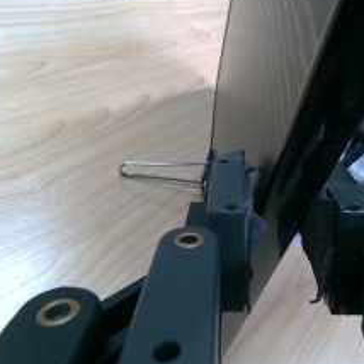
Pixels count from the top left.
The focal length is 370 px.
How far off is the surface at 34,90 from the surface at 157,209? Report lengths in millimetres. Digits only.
137
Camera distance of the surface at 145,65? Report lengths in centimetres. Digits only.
38.6
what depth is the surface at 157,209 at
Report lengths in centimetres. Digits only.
29.1
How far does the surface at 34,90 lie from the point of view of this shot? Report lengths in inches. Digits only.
12.3
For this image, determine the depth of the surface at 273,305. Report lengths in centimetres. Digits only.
28.3
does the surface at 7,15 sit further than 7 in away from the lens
yes
